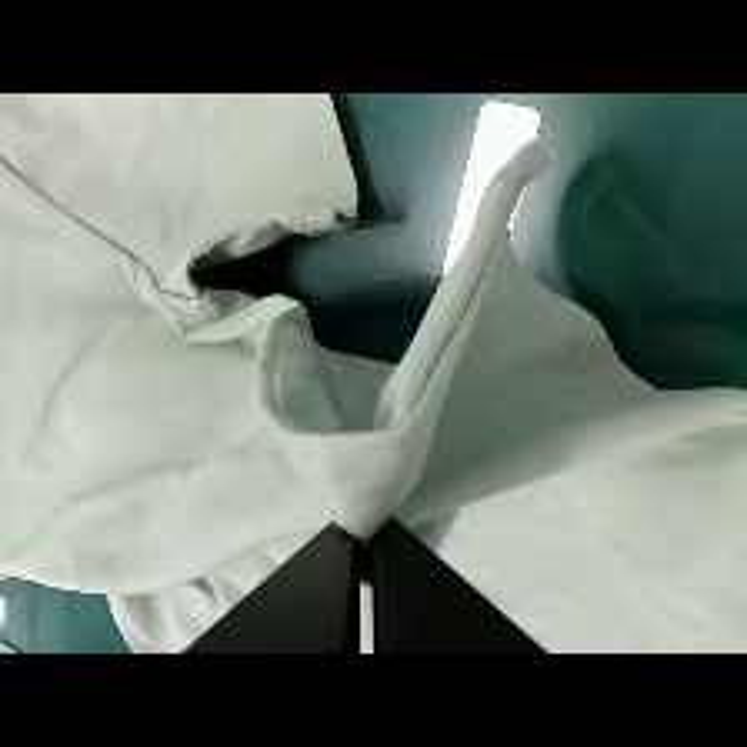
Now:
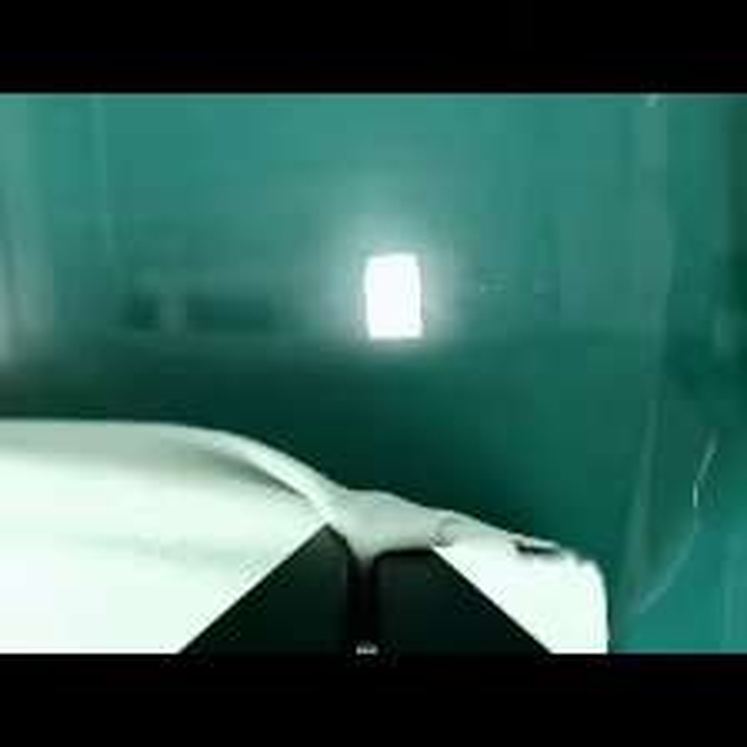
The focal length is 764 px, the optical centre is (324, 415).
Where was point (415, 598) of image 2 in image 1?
on the gripper
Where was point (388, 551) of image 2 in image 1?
on the gripper
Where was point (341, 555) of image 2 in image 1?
on the gripper
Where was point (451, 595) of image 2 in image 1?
on the gripper
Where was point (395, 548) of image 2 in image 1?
on the gripper
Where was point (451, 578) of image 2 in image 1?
on the gripper
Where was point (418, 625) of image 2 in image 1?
on the gripper
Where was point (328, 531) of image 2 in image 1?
on the gripper
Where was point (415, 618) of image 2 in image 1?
on the gripper
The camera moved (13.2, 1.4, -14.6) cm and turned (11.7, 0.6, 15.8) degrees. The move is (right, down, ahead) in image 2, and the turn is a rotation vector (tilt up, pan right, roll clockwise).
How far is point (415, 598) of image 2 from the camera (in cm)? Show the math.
Match in image 1: it moves with the camera, so can't triangulate
Depth by eye: about 12.0 cm
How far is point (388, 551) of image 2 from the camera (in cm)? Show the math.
Match in image 1: it moves with the camera, so can't triangulate
Depth by eye: about 14.0 cm
